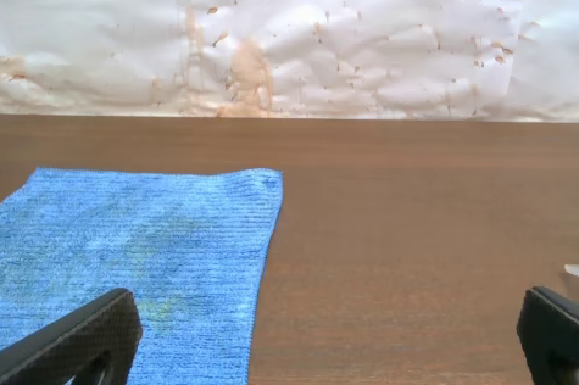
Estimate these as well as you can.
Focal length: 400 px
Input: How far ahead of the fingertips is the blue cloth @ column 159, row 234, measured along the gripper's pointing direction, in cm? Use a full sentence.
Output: The forward offset of the blue cloth @ column 159, row 234 from the gripper's fingertips along the gripper's axis is 22.7 cm.
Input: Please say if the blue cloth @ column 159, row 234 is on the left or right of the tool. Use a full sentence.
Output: The lateral correction needed for the blue cloth @ column 159, row 234 is to the left.
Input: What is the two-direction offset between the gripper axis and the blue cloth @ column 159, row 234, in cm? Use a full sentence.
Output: The in-plane displacement from the gripper axis to the blue cloth @ column 159, row 234 amounts to 16.9 cm to the left and 15.1 cm down.
